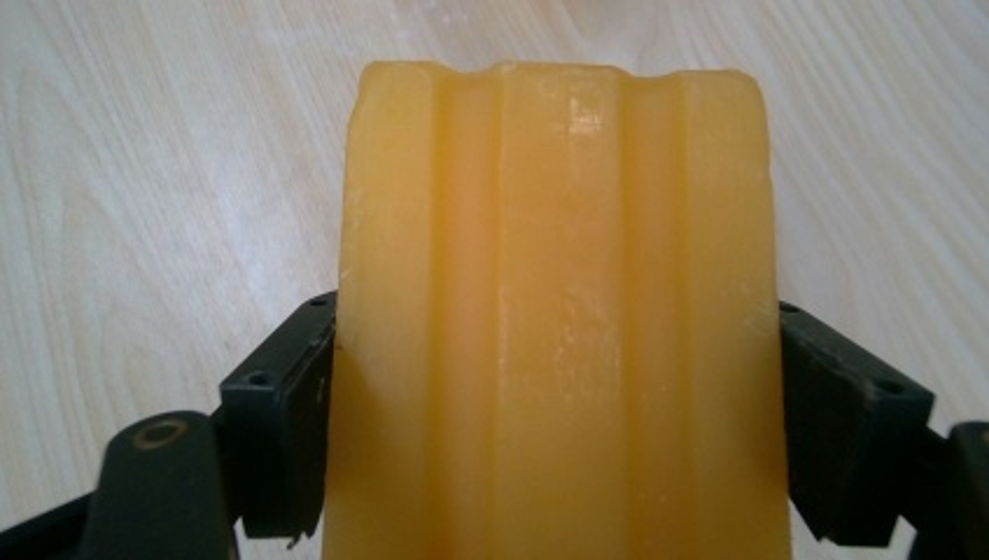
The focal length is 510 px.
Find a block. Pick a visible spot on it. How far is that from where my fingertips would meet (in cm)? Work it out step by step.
Where the fingertips would meet: at (533, 309), depth ≈ 11.2 cm
Block: at (560, 316), depth ≈ 7.4 cm
Forward = object depth - fingertip depth = 7.4 - 11.2 = -3.8 cm
Right of the fingertips ≈ 0.1 cm
Down from the fingertips ≈ -0.1 cm
Total distance = √(forward² + right² + down²) = √((-3.8)² + 0.1² + (-0.1)²) = 3.8 cm
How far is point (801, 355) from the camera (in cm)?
7.2
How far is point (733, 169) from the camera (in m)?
0.08
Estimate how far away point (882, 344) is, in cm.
15.1
